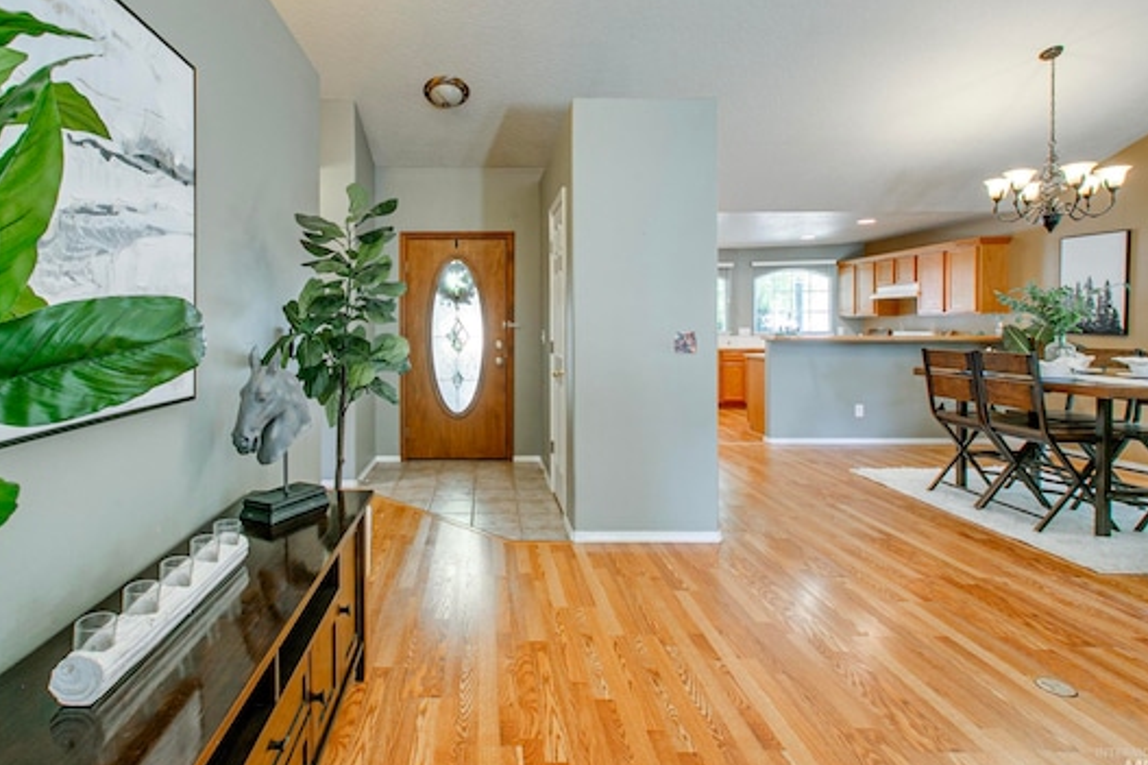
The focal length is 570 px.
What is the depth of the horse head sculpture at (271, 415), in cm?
164.9
